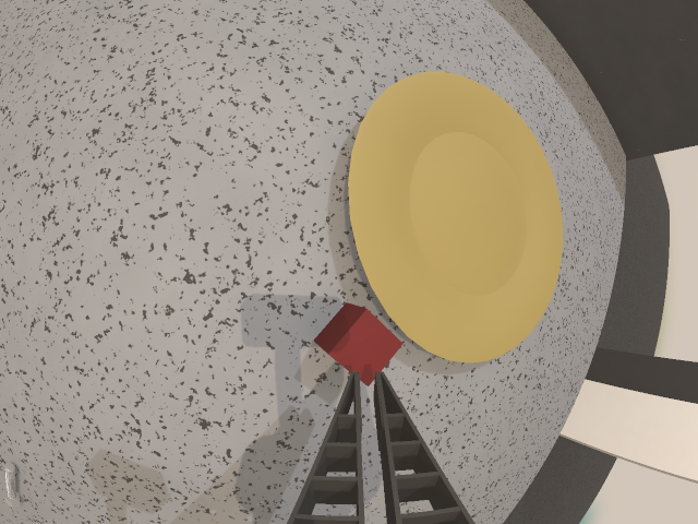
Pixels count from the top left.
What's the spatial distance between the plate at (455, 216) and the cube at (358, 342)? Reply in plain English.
In the real scene, the plate at (455, 216) and the cube at (358, 342) are separated by 12.4 cm, point to point.
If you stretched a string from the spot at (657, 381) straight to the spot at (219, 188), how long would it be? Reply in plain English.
The direct distance between the spot at (657, 381) and the spot at (219, 188) works out to 155.9 cm.
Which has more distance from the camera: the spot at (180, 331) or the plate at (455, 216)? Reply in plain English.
Comparing the spot at (180, 331) and the plate at (455, 216), the more distant object is the plate at (455, 216).
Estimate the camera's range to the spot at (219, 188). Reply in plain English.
In this image, the depth of the spot at (219, 188) is roughly 16.1 cm.
